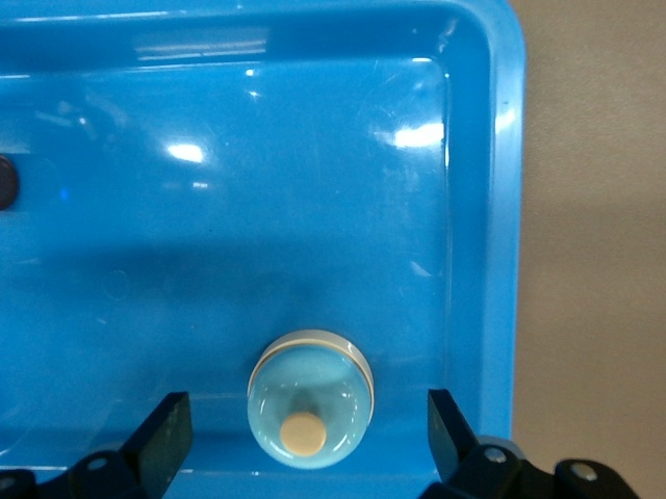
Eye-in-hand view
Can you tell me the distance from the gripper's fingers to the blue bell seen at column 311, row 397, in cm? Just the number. 1.5
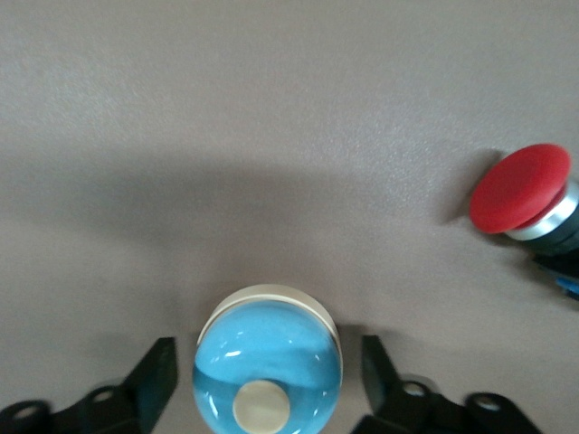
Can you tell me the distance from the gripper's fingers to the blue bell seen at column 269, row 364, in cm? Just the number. 4.1
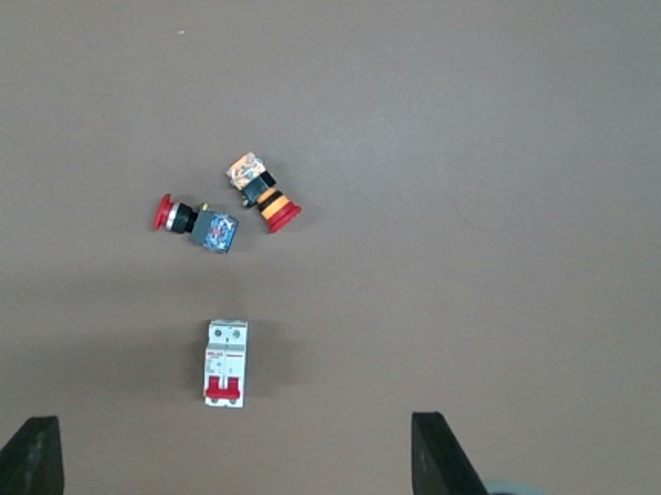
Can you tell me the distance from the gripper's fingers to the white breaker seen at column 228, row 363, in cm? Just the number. 38.4
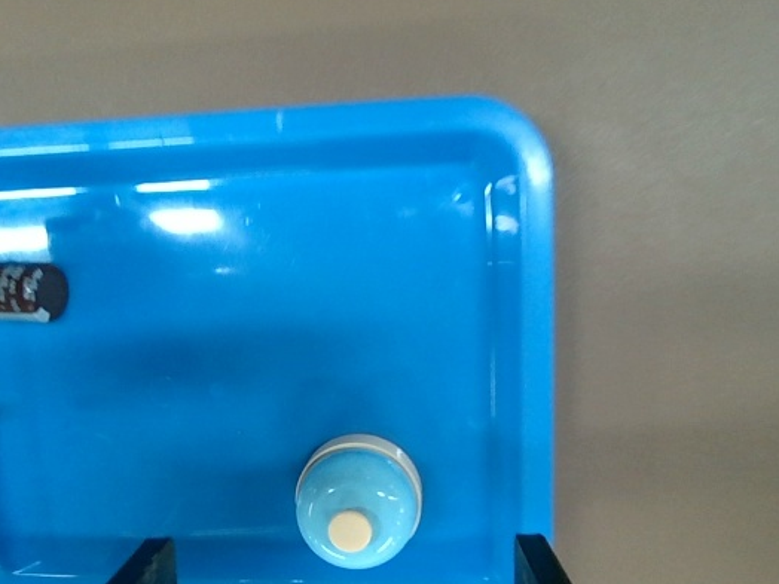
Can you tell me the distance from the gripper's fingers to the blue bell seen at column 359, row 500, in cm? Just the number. 10.4
